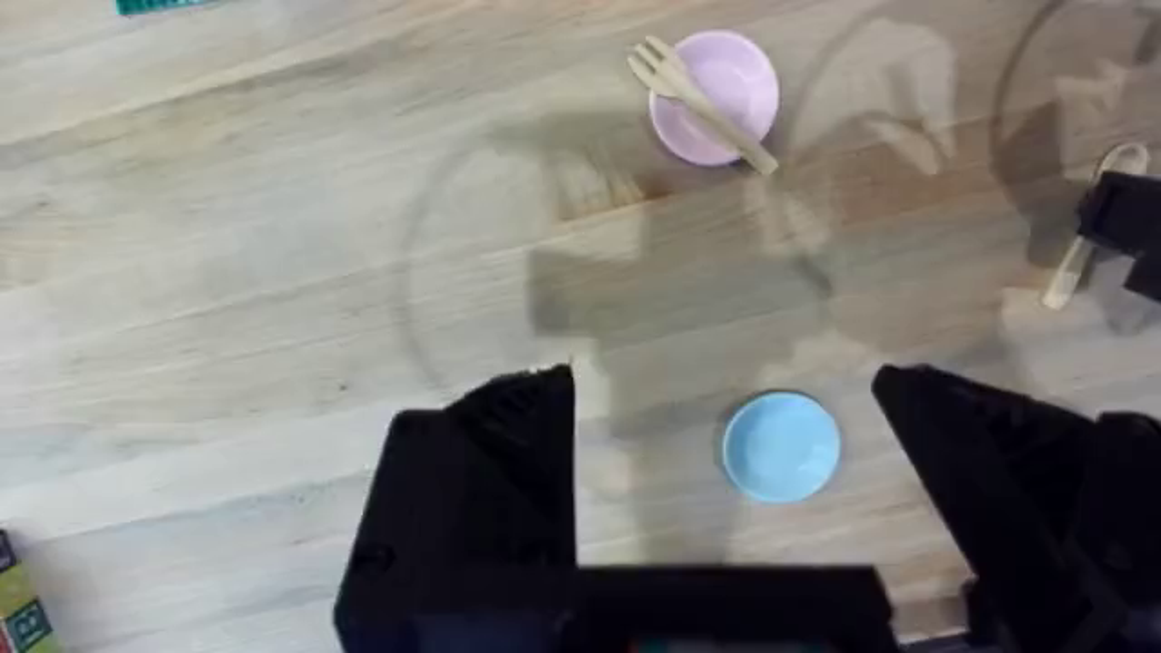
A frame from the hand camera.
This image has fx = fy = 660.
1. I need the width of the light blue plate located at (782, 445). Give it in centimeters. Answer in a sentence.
To grasp the light blue plate located at (782, 445), the gripper must open about 8.1 centimeters.
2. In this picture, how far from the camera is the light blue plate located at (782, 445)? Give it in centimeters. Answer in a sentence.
Looking through the camera, the light blue plate located at (782, 445) is about 45.6 centimeters away.
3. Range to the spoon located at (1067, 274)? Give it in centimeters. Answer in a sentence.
The spoon located at (1067, 274) has a depth from the camera of 43.2 centimeters.
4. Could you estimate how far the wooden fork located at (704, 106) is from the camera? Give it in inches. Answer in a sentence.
The wooden fork located at (704, 106) appears at a camera distance of 16.2 inches.
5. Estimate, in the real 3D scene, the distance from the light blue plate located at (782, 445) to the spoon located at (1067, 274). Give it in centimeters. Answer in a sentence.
The estimated distance from the spoon located at (1067, 274) to the light blue plate located at (782, 445) is 21.4 centimeters.
